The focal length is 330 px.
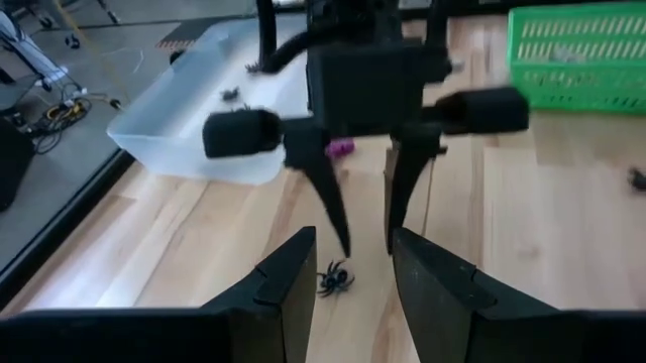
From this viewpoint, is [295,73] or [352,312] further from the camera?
[295,73]

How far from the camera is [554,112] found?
0.322 metres

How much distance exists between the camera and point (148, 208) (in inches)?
13.72

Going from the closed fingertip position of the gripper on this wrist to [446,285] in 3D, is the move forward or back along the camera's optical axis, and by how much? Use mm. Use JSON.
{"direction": "back", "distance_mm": 41}

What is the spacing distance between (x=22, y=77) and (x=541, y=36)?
3879 mm

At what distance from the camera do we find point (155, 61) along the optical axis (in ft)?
9.016

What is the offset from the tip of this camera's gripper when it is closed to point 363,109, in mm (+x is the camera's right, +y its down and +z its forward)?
(6, -51, 28)

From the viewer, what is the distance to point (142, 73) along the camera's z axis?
103.77 inches

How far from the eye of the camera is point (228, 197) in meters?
0.336

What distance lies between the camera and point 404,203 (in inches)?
8.16

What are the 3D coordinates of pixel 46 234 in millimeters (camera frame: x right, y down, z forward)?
(-283, 51, 327)

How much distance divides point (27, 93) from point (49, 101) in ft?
0.990

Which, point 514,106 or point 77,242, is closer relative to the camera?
point 514,106

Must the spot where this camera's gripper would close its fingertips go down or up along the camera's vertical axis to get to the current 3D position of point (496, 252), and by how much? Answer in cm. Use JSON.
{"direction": "down", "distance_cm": 3.2}

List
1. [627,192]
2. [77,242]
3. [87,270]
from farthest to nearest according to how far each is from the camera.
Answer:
[77,242]
[87,270]
[627,192]

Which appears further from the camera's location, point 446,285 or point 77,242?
point 77,242

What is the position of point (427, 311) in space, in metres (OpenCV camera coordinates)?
(0.024, 0.030, 0.078)

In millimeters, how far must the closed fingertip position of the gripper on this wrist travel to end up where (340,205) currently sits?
99

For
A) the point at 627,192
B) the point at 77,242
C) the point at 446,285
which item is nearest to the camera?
the point at 446,285

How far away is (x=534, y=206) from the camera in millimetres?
260

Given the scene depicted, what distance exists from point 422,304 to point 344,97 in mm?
87

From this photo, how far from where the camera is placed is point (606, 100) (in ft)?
0.976

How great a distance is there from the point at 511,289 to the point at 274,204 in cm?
26.6

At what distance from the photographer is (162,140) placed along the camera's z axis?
1.035 feet

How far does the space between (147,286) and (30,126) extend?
113.16 inches

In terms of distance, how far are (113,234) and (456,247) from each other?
0.329 m

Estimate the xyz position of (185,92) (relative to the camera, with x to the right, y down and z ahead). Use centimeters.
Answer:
(-18.9, -12.4, 43.6)
